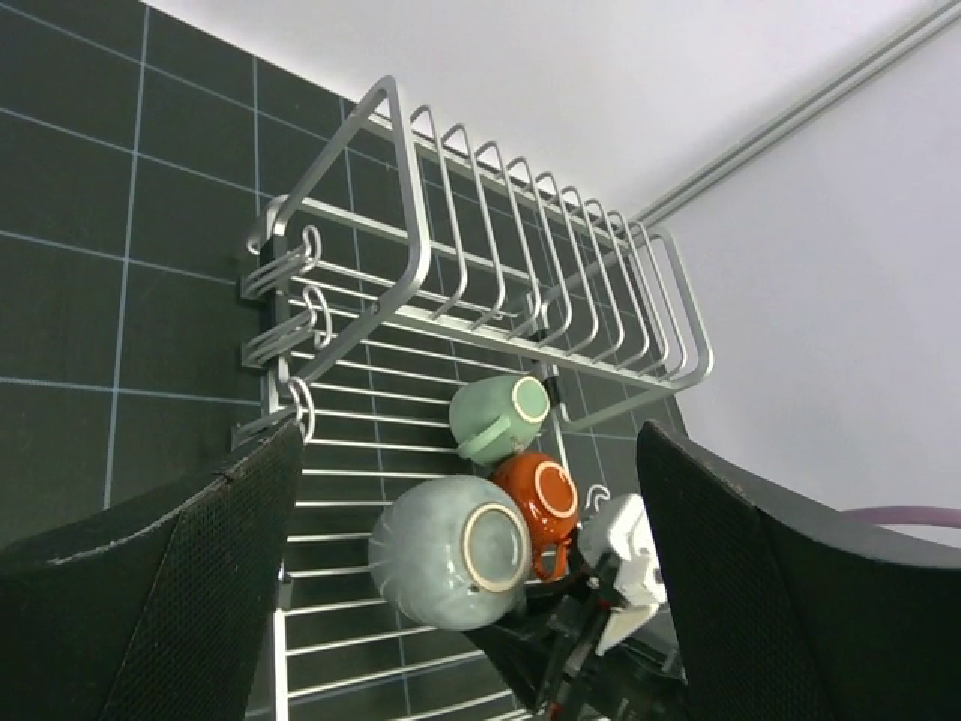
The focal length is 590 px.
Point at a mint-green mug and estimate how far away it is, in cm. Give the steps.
Pixel: (499, 412)
Edges: (454, 432), (549, 404)
Size in pixels = sqrt((549 - 454)**2 + (432 - 404)**2) = 99 px
Physical size ~ 9.1 cm
Distance from the camera = focal length * physical size / size in pixels = 590 * 9.1 / 99 = 54.2 cm
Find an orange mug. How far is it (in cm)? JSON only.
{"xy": [538, 484], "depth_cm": 48.9}
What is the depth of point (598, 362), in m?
0.43
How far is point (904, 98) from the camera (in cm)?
77.8
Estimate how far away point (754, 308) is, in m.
0.90
